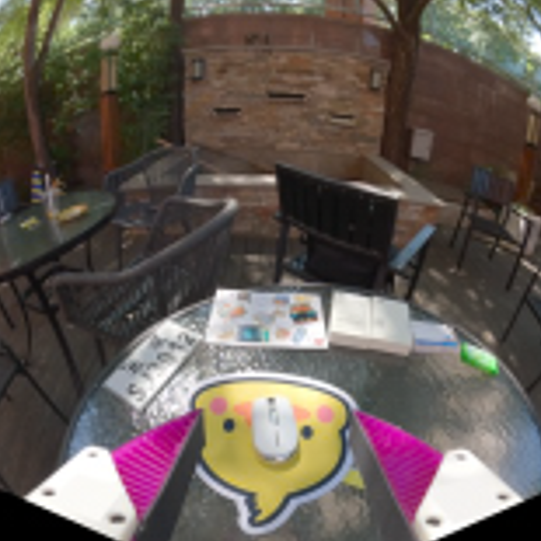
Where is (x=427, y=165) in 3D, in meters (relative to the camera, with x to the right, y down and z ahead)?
(2.327, -1.635, 3.965)

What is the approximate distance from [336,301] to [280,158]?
12.042ft

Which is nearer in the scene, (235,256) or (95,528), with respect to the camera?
(95,528)

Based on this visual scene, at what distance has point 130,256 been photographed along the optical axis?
2185 millimetres

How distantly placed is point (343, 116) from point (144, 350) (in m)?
3.92

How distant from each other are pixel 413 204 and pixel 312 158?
76.90 inches

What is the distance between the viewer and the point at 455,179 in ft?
13.26

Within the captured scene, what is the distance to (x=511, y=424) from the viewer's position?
34.2 cm

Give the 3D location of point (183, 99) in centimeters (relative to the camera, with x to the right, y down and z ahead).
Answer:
(-113.0, -226.3, 341.6)

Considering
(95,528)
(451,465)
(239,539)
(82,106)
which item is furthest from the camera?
(82,106)

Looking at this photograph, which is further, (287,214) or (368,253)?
(287,214)

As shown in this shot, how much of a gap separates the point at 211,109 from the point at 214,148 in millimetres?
545

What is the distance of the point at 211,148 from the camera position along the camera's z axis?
12.439ft

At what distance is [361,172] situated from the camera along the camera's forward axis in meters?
3.92

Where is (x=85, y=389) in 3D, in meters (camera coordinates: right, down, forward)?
(-0.864, 0.522, 1.142)

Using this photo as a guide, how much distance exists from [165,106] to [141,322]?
316.4cm

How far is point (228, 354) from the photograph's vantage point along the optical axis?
48.0 cm

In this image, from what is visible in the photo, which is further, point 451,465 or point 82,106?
point 82,106

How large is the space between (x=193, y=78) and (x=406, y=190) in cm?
293.6

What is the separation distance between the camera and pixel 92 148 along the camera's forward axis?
11.351 feet

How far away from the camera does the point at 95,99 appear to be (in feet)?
9.31

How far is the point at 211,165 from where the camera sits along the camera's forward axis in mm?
3254

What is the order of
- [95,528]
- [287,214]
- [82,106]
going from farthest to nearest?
[82,106]
[287,214]
[95,528]
